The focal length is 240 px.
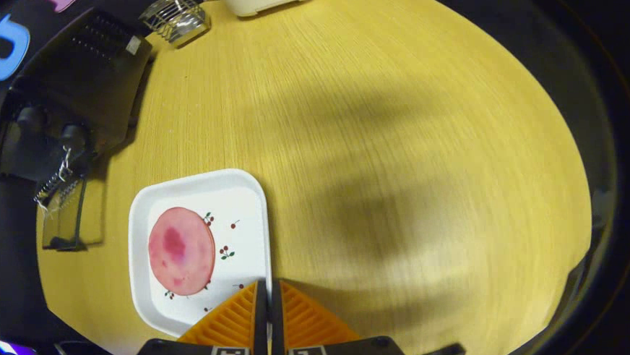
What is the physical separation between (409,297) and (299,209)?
114mm

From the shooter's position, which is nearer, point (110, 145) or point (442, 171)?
point (442, 171)

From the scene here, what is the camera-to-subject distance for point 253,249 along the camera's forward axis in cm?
16.6

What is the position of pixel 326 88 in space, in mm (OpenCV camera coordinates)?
(13, -92, 201)

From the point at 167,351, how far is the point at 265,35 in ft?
1.114

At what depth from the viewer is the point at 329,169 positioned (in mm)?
181

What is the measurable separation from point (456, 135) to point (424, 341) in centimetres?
18.5

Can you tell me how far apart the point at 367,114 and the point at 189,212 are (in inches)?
7.08

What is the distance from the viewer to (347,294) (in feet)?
0.493

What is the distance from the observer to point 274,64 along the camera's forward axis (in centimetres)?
22.4

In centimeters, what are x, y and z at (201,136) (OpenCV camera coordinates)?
(-11.4, -5.0, 21.8)

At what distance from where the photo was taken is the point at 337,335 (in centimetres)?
8.2

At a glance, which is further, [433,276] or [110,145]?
[110,145]

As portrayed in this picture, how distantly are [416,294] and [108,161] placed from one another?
0.417 metres

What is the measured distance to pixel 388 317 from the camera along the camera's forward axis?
0.138 m

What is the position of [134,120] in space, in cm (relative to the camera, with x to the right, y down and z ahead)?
(-24.8, -9.8, 25.3)

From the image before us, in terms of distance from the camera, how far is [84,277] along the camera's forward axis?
21.5 cm

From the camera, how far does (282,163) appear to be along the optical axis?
190 mm

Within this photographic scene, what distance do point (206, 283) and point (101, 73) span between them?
1.058ft

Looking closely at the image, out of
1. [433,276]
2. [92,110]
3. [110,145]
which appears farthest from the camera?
[110,145]

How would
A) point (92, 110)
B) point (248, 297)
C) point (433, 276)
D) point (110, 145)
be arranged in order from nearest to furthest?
point (248, 297), point (433, 276), point (92, 110), point (110, 145)

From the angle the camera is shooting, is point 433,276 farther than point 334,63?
No

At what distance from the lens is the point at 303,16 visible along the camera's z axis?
0.789ft
